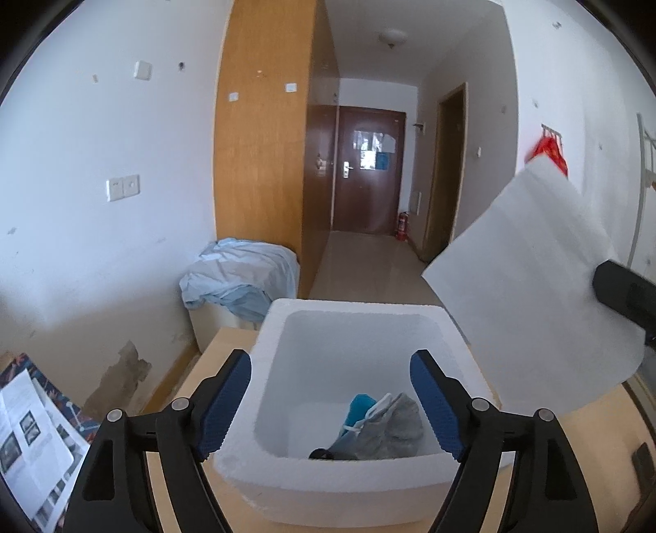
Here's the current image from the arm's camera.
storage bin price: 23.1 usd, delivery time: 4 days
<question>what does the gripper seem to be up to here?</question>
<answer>it looks like it's reaching over an open white bin to pick up or drop off some crumpled fabric-like items.</answer>
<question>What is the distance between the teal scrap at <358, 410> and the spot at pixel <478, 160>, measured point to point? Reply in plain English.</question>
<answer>Between the teal scrap at <358, 410> and the spot at pixel <478, 160>, the distance is 2.03 m.</answer>
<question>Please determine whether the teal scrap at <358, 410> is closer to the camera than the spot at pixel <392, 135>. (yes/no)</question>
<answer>Yes.</answer>
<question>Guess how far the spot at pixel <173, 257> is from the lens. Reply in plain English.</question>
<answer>The camera sees the spot at pixel <173, 257> at a depth of 1.08 m.</answer>
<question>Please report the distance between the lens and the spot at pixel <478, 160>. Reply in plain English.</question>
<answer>The camera is separated from the spot at pixel <478, 160> by 1.51 m.</answer>
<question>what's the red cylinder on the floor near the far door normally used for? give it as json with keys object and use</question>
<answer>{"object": "fire extinguisher", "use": "putting out small fires"}</answer>
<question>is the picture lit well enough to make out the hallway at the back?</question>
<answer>yes, the hallway is a bit dimmer than the front but still easy to make out.</answer>
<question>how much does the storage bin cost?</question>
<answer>the storage bin costs 23.1 usd.</answer>
